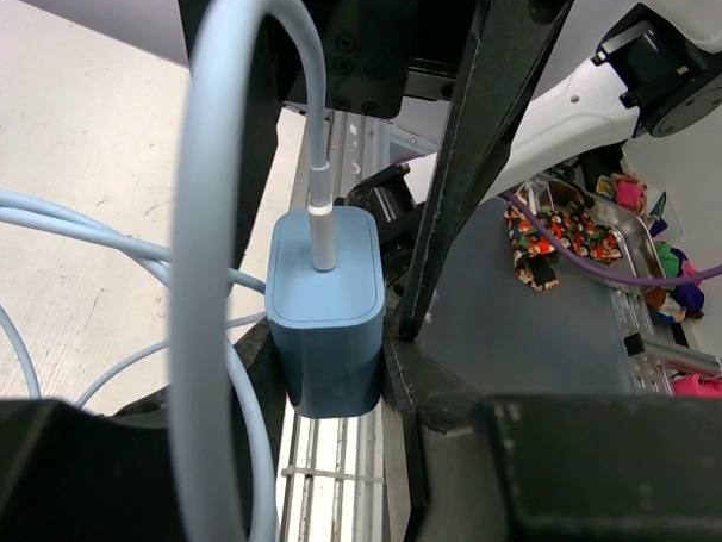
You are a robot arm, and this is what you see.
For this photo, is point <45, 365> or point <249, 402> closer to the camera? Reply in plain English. Point <249, 402> is closer to the camera.
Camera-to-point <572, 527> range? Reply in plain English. That's 2.9 cm.
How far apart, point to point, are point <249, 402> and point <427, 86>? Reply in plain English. About 11.4 cm, straight-line.
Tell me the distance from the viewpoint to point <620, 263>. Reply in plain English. It's 82.9 cm away.
